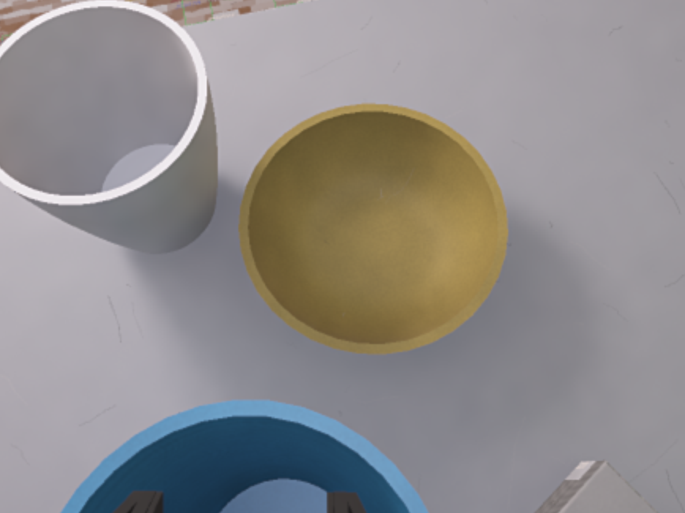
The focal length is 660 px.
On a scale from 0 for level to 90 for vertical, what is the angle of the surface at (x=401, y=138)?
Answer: 61 degrees
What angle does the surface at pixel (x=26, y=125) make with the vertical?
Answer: 7 degrees
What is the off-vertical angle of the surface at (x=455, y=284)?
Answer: 38 degrees
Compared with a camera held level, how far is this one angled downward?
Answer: 72 degrees
